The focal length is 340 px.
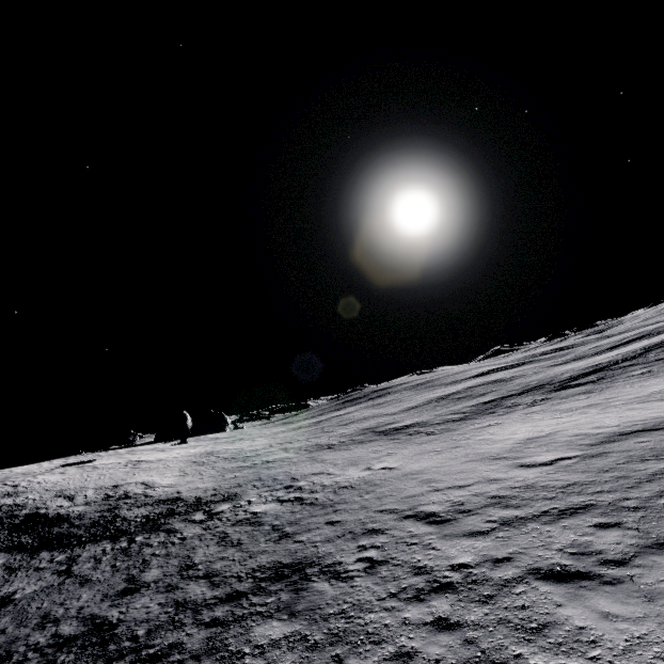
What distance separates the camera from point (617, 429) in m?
13.2

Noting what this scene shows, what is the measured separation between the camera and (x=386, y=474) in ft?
54.4

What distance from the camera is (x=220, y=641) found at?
743 centimetres

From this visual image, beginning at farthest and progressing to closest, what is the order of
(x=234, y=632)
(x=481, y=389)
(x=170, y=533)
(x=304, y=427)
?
(x=304, y=427)
(x=481, y=389)
(x=170, y=533)
(x=234, y=632)

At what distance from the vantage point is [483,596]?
614 cm

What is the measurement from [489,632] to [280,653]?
152 inches

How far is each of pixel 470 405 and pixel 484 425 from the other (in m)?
10.3

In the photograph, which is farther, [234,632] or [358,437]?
[358,437]

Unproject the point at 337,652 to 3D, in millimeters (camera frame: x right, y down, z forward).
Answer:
(103, 5637, 5929)

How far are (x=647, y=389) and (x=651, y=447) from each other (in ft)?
34.1

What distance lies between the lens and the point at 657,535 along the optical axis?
6302 millimetres

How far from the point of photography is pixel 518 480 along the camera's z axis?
10.9 meters

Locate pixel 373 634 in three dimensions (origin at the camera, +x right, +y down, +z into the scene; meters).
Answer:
(0.74, 5.46, 6.08)

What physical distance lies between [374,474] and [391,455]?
376 cm

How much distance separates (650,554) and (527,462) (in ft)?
22.3

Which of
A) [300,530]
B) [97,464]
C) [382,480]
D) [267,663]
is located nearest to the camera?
[267,663]

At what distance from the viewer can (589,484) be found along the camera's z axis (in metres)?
9.18

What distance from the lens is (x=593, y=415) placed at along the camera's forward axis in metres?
16.4

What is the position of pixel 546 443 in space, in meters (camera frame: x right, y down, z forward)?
(8.86, 4.68, 14.12)

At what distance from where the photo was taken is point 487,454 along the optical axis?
1514 cm

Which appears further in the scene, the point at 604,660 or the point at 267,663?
the point at 267,663

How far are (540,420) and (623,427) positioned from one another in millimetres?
5803

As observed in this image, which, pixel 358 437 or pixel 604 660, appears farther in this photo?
pixel 358 437
